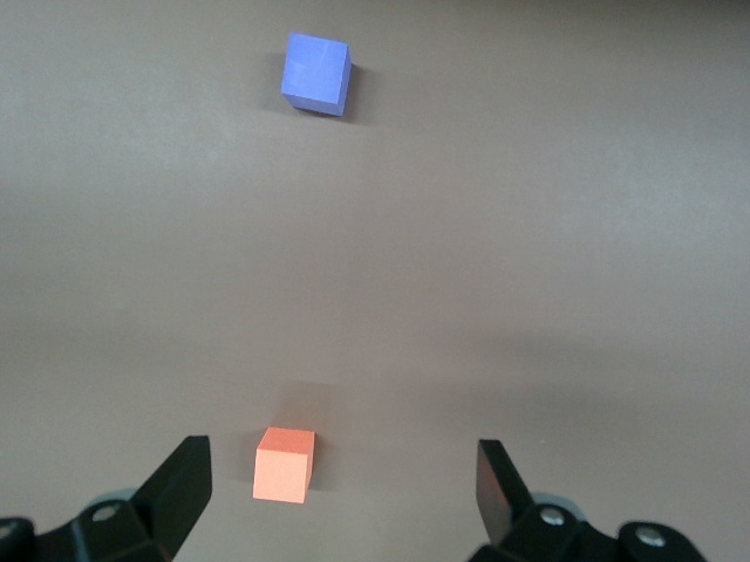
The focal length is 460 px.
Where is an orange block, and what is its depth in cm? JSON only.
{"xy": [285, 450], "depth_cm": 53.2}
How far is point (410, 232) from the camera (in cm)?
53.9
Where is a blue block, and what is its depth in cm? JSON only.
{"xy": [319, 63], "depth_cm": 45.7}
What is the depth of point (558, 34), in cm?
50.5
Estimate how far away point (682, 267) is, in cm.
54.5
